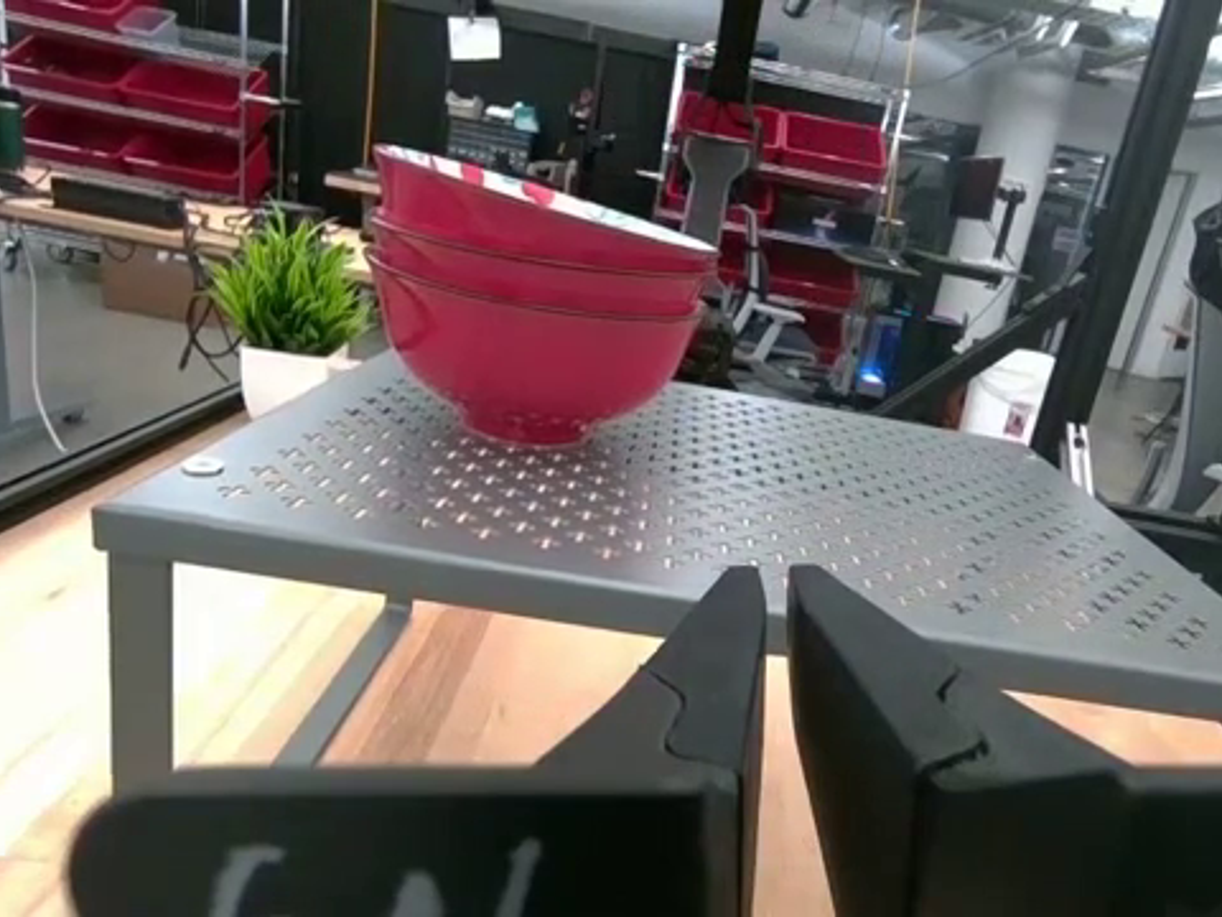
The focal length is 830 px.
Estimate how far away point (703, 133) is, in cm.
88.2
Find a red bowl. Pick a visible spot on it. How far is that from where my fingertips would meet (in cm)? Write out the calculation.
Where the fingertips would meet: pixel (781, 611), depth: about 11.0 cm
Red bowl: pixel (540, 370), depth: about 25.0 cm
Ahead = object depth - fingertip depth = 25.0 - 11.0 = 14.0 cm
Right of the fingertips: about -6.0 cm
Down from the fingertips: about -4.8 cm
Distance = sqrt(ahead^2 + right^2 + down^2) = sqrt(14.0^2 + (-6.0)^2 + (-4.8)^2) = 16.0 cm
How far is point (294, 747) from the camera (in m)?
0.341
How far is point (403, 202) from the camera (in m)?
0.237
